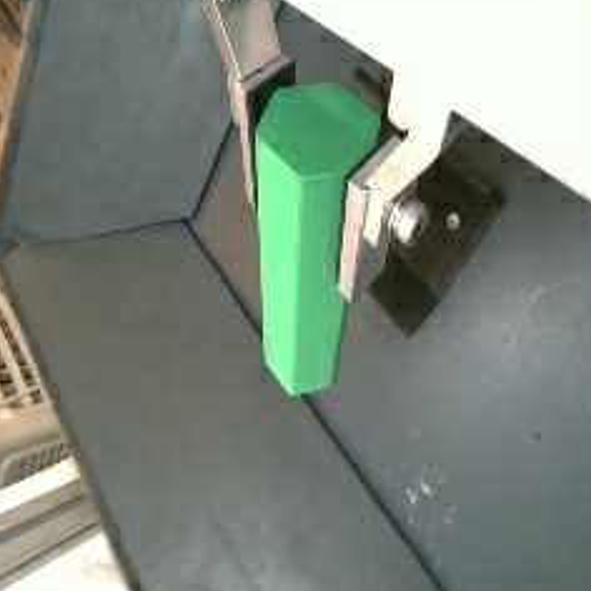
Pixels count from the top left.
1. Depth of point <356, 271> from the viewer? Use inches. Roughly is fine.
roughly 5 in
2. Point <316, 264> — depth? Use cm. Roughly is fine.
roughly 13 cm
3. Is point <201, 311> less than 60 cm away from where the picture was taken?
yes
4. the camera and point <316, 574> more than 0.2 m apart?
yes
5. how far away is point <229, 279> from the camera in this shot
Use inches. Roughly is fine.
roughly 19 in
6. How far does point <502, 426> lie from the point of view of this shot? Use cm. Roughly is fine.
roughly 32 cm
